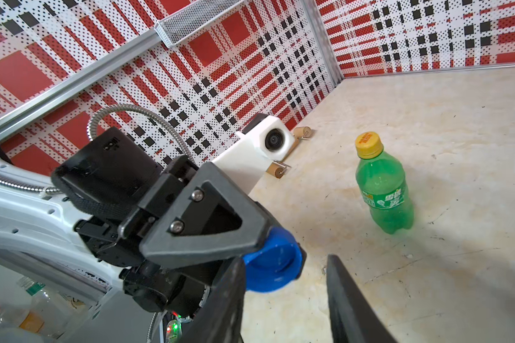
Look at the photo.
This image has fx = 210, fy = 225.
Measured from the fingertips, the yellow cap located at (369, 145) is 0.196m away.
For the fingertips to be even with the blue cap located at (275, 263), the arm must advance 0.014m.
With respect to the gripper tips, the lateral displacement of the green bottle is 0.116m to the right.
Relative to the jaws, the side-to-side position of the blue cap located at (275, 263) is 0.007m to the left.
The distance from the camera to the green bottle is 0.268m.
